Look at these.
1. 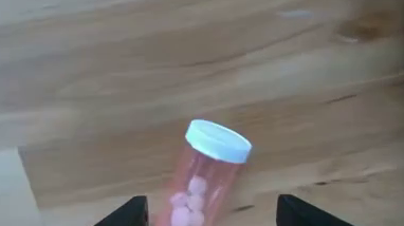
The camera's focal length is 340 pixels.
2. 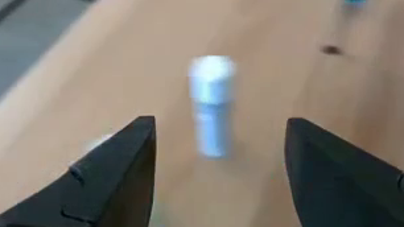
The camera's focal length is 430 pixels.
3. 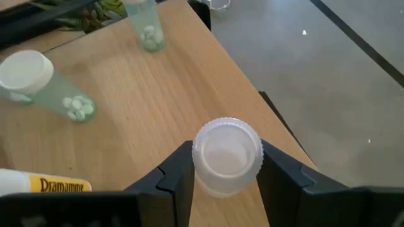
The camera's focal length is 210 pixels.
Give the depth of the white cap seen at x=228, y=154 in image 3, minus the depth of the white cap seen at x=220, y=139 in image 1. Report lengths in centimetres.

-7.0 cm.

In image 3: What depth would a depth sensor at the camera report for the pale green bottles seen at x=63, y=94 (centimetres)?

Approximately 13.7 cm.

